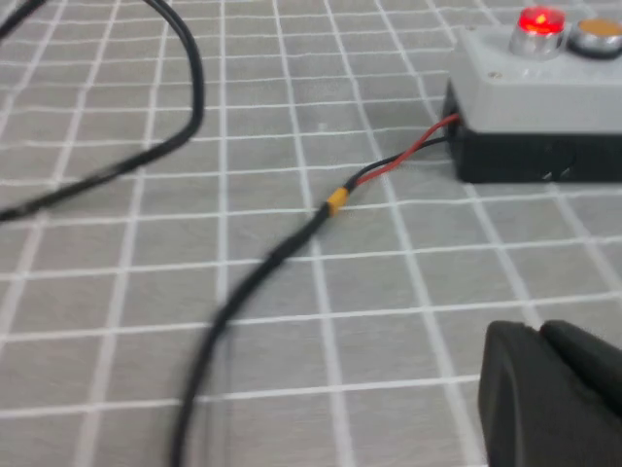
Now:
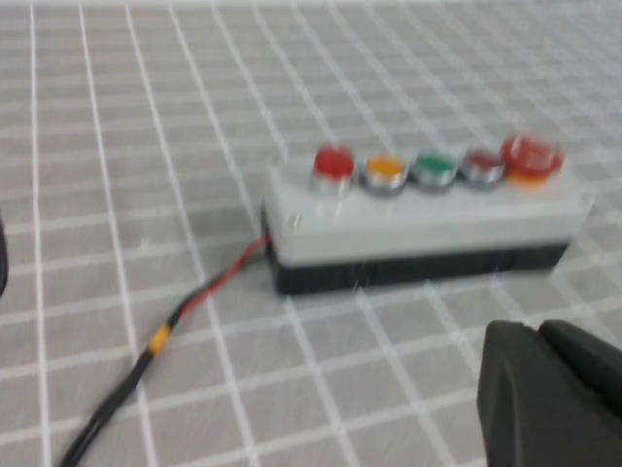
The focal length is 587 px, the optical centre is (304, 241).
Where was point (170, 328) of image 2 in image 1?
[347, 191]
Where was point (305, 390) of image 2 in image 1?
[488, 264]
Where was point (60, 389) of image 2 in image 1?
[239, 234]
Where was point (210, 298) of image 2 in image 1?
[386, 176]
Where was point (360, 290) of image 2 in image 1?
[551, 183]
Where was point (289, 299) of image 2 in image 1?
[470, 184]
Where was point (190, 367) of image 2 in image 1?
[364, 230]
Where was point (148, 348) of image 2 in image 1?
[326, 203]
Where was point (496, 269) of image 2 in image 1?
out of view
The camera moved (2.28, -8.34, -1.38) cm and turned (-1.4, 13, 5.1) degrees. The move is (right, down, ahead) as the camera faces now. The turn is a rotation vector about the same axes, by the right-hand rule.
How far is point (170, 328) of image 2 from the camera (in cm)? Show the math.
Match in image 1: (347, 191)
Lens distortion: small
With the camera's turn undone = (347, 191) rotated by (1.4, -13, -5.1) degrees = (208, 178)
Disparity in y = 178 - 328 = -150 px
Pixels from centre = 178 - 241 = -63 px
Depth = (focal length * move down - pixels from centre * move ahead) / disparity = (587 * (-8.34) - (-63) * (-1.38)) / (-150) = (-4895.58 - 86.94) / (-150) = -4982.52 / (-150) = 33.2 cm
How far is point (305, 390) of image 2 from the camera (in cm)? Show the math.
Match in image 1: (488, 264)
Lens distortion: small
With the camera's turn undone = (488, 264) rotated by (1.4, -13, -5.1) degrees = (350, 239)
Disparity in y = 239 - 390 = -151 px
Pixels from centre = 239 - 241 = -2 px
Depth = (focal length * move down - pixels from centre * move ahead) / disparity = (587 * (-8.34) - (-2) * (-1.38)) / (-151) = (-4895.58 - 2.76) / (-151) = -4898.34 / (-151) = 32.4 cm
